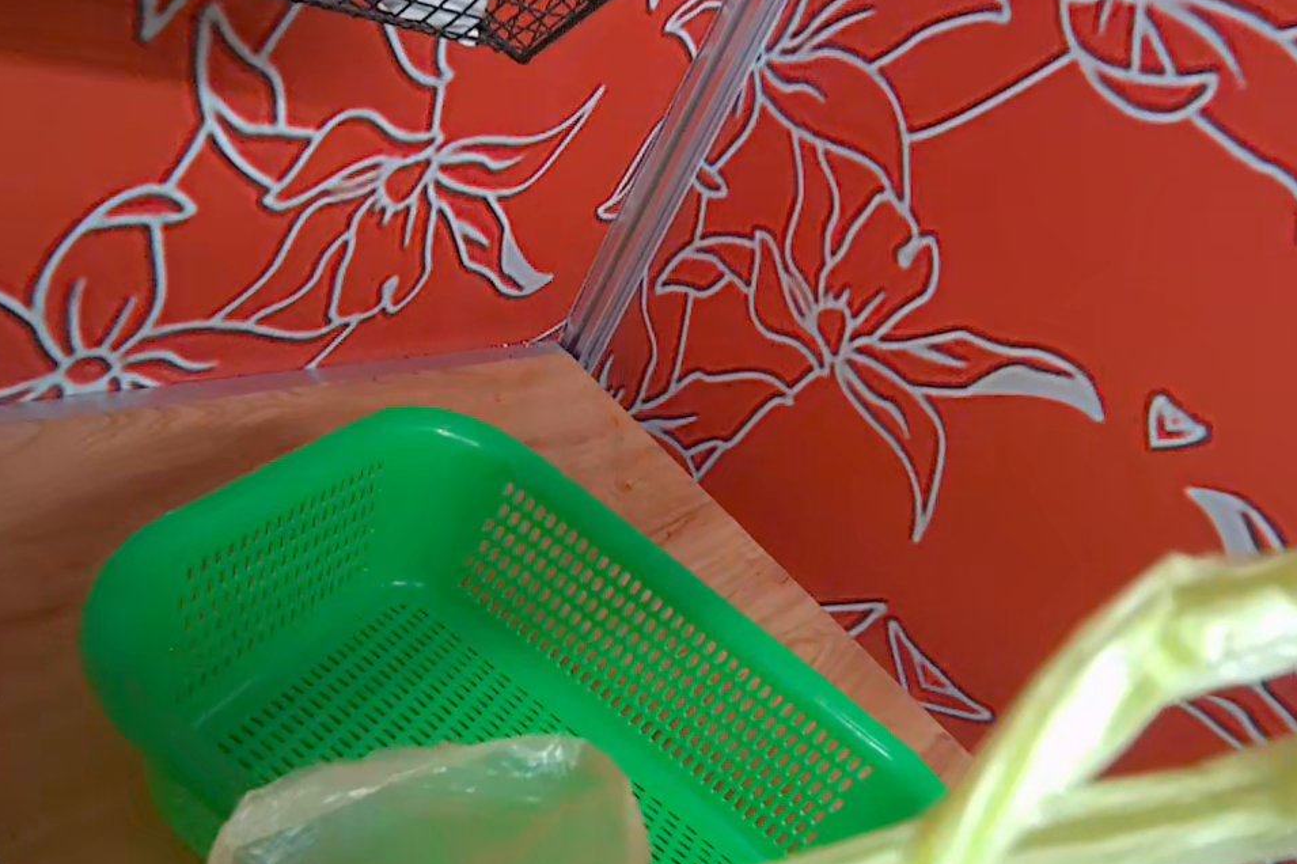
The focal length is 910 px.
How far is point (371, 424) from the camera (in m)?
0.45
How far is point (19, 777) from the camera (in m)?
0.36
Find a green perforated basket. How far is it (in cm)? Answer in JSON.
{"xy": [399, 591], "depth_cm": 51.2}
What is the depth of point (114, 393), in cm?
53.9
